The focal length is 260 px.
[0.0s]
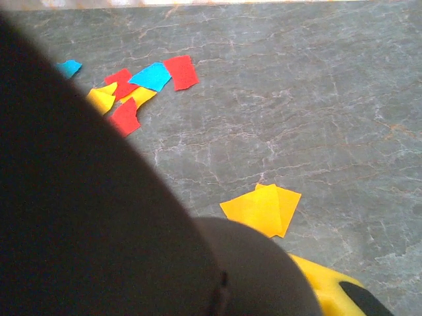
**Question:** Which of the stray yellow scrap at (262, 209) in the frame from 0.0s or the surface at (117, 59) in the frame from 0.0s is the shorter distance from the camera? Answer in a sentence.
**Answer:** It's the stray yellow scrap at (262, 209) in the frame from 0.0s.

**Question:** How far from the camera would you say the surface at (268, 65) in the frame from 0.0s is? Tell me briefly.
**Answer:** Somewhere near 38.8 cm.

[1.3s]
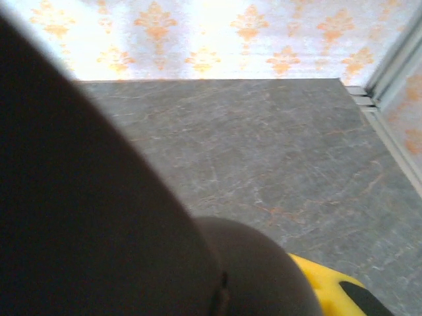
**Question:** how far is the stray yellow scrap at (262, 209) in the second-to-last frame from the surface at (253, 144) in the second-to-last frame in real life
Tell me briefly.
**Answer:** Just about 8.4 cm.

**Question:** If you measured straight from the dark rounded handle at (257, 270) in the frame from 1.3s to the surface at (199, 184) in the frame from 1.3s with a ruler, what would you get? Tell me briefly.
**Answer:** It comes to 28.8 cm.

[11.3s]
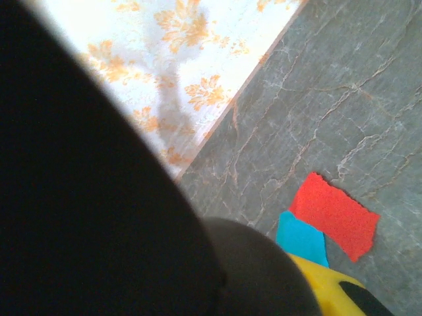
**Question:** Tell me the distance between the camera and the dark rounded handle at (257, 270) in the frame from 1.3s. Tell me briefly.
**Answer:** It's about 4.2 cm away.

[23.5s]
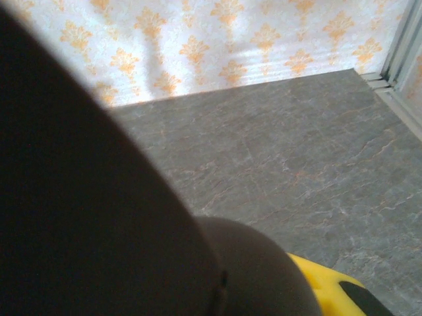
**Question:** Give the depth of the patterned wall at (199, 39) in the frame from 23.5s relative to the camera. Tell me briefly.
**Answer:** Depth: 49.7 cm.

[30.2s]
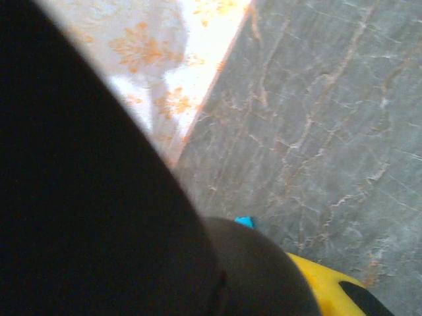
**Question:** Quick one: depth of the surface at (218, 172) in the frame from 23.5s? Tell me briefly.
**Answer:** 41.9 cm from the camera.

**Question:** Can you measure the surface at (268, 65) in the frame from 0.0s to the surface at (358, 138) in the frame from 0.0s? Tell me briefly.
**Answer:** It's about 16.7 cm.

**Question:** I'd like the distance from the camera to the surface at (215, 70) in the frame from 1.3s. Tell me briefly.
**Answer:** Maybe 45.4 cm.

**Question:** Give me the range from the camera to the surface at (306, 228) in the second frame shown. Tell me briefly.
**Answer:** 30.2 cm from the camera.

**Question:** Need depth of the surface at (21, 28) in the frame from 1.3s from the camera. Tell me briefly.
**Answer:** It's about 36.5 cm away.

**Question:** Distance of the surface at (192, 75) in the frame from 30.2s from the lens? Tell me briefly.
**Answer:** About 32.0 cm from the camera.

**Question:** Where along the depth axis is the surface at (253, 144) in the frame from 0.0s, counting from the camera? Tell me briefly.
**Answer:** Roughly 32.7 cm from the viewpoint.

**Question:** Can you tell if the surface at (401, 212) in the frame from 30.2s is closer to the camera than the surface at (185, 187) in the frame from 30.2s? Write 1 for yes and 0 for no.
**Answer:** 1

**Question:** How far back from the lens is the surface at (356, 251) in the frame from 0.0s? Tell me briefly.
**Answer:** Close to 25.4 cm.

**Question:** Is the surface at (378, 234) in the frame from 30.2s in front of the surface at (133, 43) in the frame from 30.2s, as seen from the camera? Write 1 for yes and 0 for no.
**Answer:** 1

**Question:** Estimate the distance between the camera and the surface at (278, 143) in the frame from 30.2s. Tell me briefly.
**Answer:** Looks like 22.8 cm.

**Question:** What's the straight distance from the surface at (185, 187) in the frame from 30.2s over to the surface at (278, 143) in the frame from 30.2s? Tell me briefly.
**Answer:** Close to 21.6 cm.

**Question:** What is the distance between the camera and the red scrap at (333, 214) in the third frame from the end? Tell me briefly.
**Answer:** It's 20.1 cm away.

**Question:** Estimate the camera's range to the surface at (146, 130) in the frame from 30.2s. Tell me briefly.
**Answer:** About 37.9 cm from the camera.

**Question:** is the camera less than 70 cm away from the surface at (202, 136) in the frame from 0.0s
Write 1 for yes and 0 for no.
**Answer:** 1

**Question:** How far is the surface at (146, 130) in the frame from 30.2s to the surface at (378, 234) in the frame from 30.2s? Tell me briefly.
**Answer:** roughly 31.2 cm

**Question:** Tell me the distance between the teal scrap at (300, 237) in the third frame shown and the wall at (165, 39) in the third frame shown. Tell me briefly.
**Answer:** Roughly 22.6 cm.

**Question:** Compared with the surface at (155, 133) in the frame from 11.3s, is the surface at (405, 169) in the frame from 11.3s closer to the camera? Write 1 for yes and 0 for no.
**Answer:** 1

